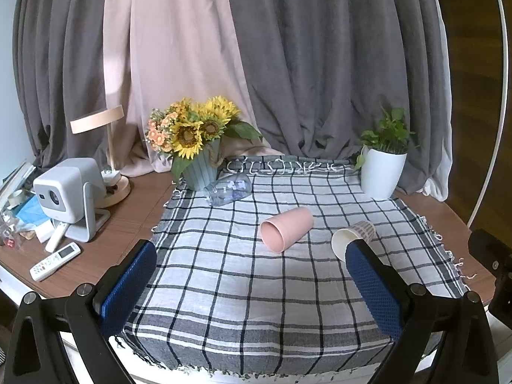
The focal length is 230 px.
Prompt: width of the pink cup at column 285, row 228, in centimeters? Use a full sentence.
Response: For the pink cup at column 285, row 228, the width is 7 centimeters.

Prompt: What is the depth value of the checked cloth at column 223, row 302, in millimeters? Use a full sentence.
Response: The estimated depth of the checked cloth at column 223, row 302 from the camera is 351 millimeters.

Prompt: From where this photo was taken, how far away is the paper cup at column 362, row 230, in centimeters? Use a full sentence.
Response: Relative to the camera, the paper cup at column 362, row 230 sits at a depth of 42 centimeters.

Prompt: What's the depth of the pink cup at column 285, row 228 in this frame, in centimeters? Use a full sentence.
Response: In this image, the depth of the pink cup at column 285, row 228 is roughly 44 centimeters.

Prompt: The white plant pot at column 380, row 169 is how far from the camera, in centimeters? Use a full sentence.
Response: Measured from the camera, the white plant pot at column 380, row 169 is 58 centimeters away.

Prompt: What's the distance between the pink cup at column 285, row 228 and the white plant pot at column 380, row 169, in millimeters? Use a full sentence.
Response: A string stretched from the pink cup at column 285, row 228 to the white plant pot at column 380, row 169 would measure 351 millimeters.

